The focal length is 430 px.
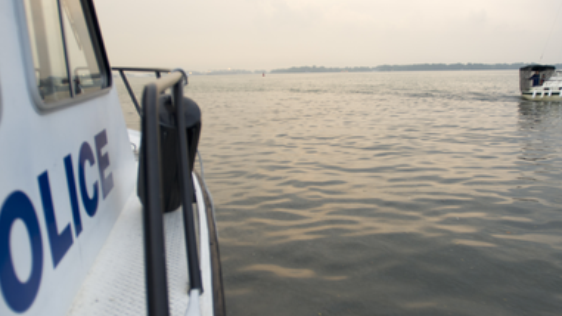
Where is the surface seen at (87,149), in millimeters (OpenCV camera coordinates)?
(-988, -48, 2351)

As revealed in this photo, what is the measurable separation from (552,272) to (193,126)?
3.21 meters

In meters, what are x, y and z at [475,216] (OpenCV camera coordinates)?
(2.30, 0.68, 4.80)

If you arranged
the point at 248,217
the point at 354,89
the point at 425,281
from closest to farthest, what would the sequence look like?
the point at 425,281, the point at 248,217, the point at 354,89

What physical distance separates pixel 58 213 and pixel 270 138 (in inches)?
359

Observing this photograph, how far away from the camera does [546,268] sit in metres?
3.56

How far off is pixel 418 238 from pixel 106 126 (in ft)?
10.2

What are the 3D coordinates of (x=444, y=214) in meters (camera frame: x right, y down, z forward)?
(1.96, 0.67, 4.91)

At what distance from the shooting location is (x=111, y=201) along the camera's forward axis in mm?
2772

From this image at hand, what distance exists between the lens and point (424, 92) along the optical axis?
30.9 metres

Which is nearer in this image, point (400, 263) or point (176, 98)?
point (176, 98)

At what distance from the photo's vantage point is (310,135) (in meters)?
11.2

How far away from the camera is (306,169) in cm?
742

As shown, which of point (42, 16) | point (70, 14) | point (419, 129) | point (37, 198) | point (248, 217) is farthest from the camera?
point (419, 129)

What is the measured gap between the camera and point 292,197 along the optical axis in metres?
5.88

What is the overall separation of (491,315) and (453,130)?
9025 mm

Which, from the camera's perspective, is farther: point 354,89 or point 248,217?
point 354,89

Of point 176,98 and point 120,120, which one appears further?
point 120,120

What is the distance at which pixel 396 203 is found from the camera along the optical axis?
540 centimetres

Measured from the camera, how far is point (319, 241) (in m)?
4.43

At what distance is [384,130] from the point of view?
11.7m

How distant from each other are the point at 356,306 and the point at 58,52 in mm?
2559

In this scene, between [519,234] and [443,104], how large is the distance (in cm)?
1707
